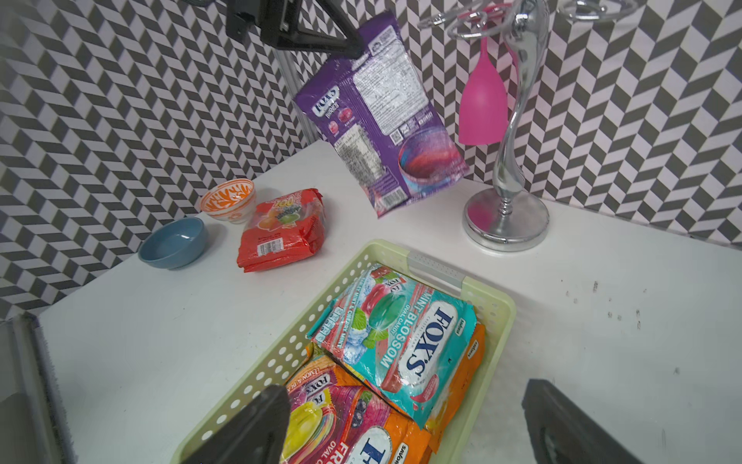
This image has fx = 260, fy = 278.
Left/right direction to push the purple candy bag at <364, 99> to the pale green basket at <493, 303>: right.
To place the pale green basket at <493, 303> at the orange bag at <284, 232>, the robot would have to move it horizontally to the left in the image.
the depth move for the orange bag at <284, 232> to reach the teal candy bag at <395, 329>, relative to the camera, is closer
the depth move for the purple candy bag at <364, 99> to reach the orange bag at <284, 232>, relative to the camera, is farther
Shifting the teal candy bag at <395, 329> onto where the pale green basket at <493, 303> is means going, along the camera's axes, 4.3 in to the right, 1.1 in up and 0.1 in back.
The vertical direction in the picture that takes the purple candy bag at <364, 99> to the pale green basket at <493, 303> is down.
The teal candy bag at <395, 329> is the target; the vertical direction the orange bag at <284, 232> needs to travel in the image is down.
